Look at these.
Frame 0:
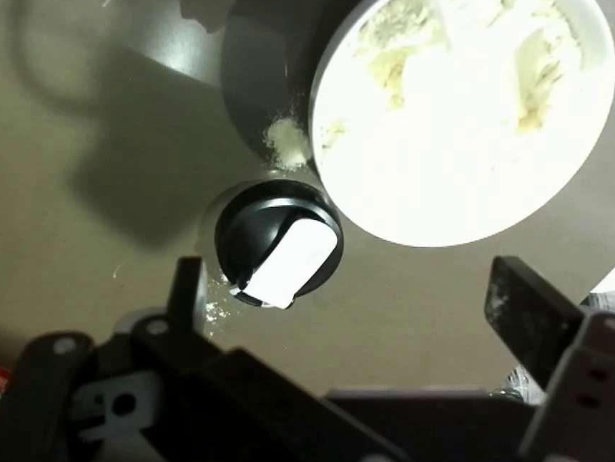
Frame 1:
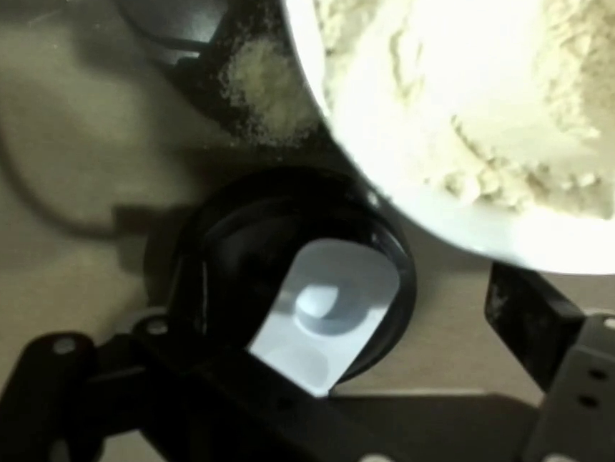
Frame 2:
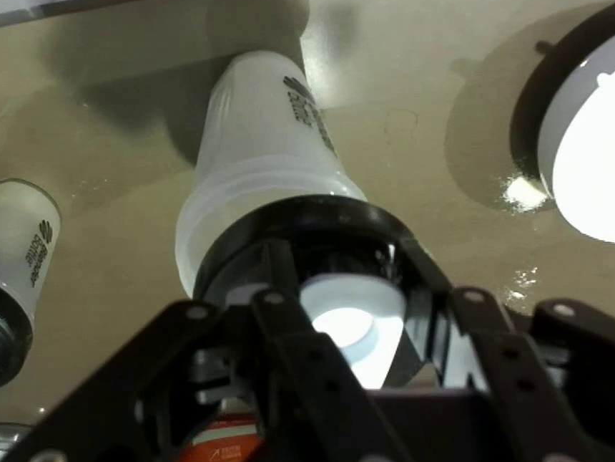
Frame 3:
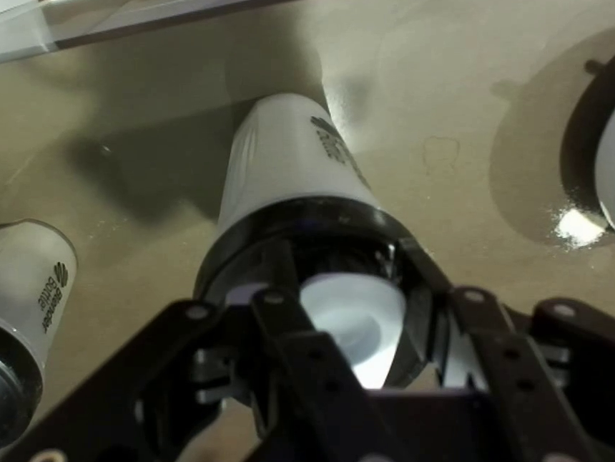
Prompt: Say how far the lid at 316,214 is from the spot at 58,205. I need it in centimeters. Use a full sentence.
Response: The spot at 58,205 lies at a distance from the lid at 316,214 of about 28.7 cm.

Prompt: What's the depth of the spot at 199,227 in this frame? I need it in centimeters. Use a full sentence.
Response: The depth at the spot at 199,227 is 40.2 cm.

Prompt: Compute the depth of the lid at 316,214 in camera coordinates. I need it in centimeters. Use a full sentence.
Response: The lid at 316,214 has a depth from the camera of 16.9 cm.

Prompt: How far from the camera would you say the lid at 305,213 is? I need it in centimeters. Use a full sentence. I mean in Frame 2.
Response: Seen from the camera, the lid at 305,213 lies at a depth of 16.8 cm.

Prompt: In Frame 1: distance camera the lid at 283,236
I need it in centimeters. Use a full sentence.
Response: The photo places the lid at 283,236 at a depth of 19.0 cm.

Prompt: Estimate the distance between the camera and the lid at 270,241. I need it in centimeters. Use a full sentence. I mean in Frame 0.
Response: The distance from the camera to the lid at 270,241 is 37.8 cm.

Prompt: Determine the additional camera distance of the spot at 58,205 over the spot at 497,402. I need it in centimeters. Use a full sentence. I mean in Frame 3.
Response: The offset in depth of the spot at 58,205 relative to the spot at 497,402 is 29.1 cm.

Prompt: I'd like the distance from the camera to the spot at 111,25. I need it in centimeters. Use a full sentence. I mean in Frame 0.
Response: The photo places the spot at 111,25 at a depth of 31.1 cm.

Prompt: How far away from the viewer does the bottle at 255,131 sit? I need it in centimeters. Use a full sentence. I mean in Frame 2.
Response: In camera coordinates, the bottle at 255,131 has a depth of 25.4 cm.

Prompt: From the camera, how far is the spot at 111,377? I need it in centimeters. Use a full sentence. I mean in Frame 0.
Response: From where the picture was taken, the spot at 111,377 is about 10.7 cm away.

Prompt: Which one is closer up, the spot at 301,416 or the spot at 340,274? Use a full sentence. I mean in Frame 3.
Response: The spot at 301,416 and the spot at 340,274 differ in depth, and the closer of them is the spot at 301,416.

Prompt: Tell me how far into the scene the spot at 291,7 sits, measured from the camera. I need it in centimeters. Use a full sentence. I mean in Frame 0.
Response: The camera sees the spot at 291,7 at a depth of 32.3 cm.

